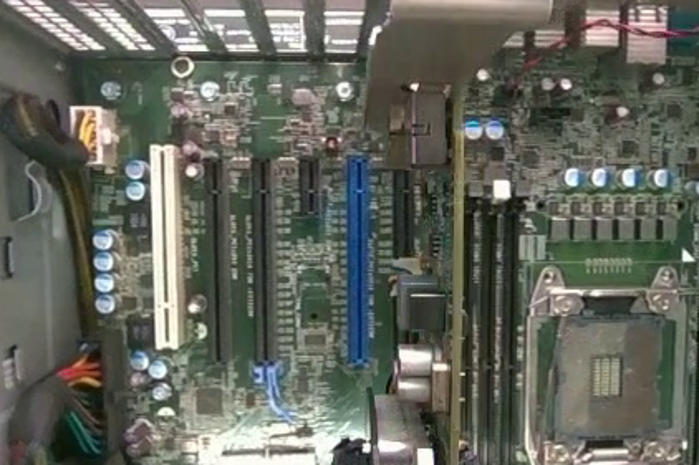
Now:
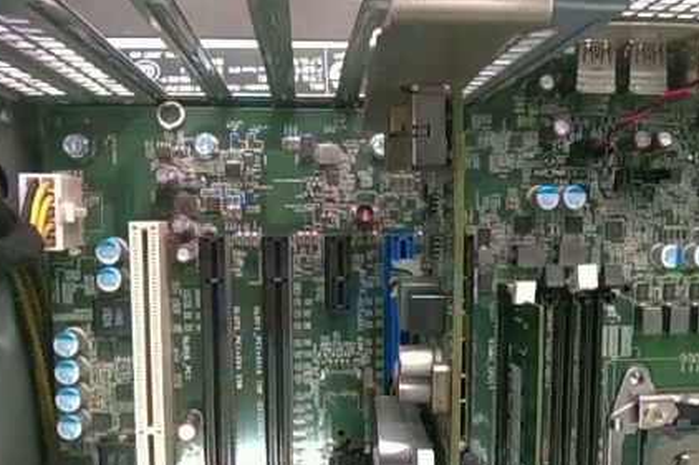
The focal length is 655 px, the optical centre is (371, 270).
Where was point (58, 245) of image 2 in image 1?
[99, 160]
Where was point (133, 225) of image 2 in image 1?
[153, 148]
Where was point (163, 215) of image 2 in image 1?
[176, 143]
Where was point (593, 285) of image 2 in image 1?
[506, 196]
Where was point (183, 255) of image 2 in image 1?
[191, 172]
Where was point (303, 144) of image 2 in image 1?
[284, 90]
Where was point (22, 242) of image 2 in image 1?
[75, 151]
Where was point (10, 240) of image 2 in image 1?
[68, 148]
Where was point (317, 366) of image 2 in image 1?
[294, 262]
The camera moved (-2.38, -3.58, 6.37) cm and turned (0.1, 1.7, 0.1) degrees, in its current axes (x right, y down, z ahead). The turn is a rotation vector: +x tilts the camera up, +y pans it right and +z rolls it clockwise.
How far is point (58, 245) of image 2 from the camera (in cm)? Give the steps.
In image 1: (99, 160)
Lens distortion: small
Corrected for the turn = (99, 160) rotated by (-0.1, -1.7, -0.1) degrees = (76, 160)
Parallax in y = 160 - 245 = -85 px
Pixels from centre = 160 - 270 = -110 px
Depth = (focal length · move down - pixels from centre · move ahead) / parallax = (655 · (-3.58) - (-110) · 6.37) / (-85) = (-2344.9 - (-700.7)) / (-85) = -1644.2 / (-85) = 19.3 cm
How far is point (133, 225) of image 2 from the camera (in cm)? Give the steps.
In image 1: (153, 148)
Lens distortion: small
Corrected for the turn = (153, 148) rotated by (-0.1, -1.7, -0.1) degrees = (131, 148)
Parallax in y = 148 - 225 = -77 px
Pixels from centre = 148 - 270 = -122 px
Depth = (focal length · move down - pixels from centre · move ahead) / parallax = (655 · (-3.58) - (-122) · 6.37) / (-77) = (-2344.9 - (-777.14)) / (-77) = -1567.76 / (-77) = 20.4 cm
